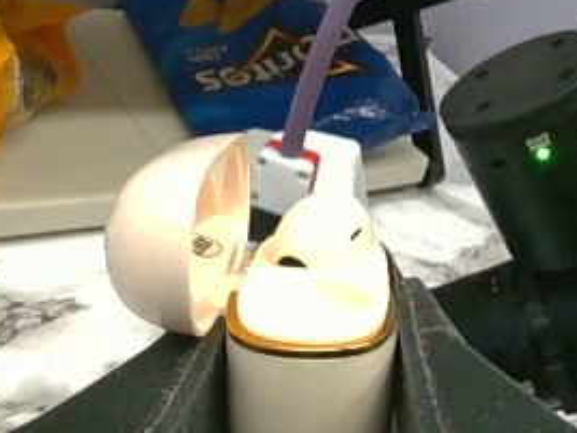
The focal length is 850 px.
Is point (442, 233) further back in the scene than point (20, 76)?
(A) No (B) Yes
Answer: (B) Yes
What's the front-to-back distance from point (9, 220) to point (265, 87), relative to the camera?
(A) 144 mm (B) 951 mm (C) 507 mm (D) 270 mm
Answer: (A) 144 mm
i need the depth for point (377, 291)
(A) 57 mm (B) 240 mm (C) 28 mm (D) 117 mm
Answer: (D) 117 mm
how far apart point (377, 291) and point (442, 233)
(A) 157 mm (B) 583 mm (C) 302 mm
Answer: (B) 583 mm
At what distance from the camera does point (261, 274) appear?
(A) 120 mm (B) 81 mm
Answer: (A) 120 mm
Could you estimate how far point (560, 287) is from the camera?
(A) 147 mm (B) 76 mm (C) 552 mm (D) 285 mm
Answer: (D) 285 mm
